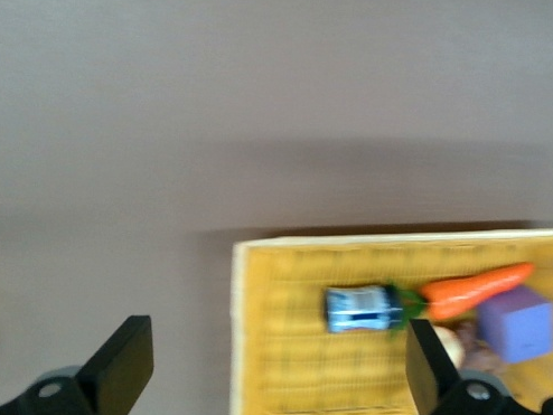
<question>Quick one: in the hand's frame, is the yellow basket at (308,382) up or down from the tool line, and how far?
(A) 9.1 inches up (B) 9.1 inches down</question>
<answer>(B) 9.1 inches down</answer>
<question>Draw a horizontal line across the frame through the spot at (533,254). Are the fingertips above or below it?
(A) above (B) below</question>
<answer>(B) below</answer>
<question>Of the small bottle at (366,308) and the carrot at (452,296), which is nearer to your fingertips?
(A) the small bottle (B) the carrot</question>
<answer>(A) the small bottle</answer>
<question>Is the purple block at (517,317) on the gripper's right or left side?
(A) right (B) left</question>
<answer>(A) right</answer>
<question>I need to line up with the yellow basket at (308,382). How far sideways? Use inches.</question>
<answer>0.3 inches right</answer>
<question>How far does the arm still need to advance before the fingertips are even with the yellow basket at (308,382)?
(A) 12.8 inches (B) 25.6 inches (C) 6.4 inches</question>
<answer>(A) 12.8 inches</answer>
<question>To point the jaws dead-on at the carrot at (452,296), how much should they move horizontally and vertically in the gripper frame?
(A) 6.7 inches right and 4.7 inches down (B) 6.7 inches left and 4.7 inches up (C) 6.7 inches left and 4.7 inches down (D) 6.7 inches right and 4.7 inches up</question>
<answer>(A) 6.7 inches right and 4.7 inches down</answer>
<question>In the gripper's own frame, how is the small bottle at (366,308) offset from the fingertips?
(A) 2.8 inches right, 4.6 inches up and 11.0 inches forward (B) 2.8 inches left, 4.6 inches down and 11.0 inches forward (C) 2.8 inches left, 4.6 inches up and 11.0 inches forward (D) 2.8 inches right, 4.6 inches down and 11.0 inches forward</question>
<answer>(D) 2.8 inches right, 4.6 inches down and 11.0 inches forward</answer>
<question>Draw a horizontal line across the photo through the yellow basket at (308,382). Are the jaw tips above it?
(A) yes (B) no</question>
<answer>(A) yes</answer>
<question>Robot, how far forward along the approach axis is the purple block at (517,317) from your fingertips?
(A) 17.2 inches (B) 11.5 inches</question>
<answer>(B) 11.5 inches</answer>
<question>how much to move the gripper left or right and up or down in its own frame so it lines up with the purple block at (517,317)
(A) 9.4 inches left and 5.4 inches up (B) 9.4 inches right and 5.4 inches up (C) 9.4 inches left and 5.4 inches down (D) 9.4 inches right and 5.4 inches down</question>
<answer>(D) 9.4 inches right and 5.4 inches down</answer>
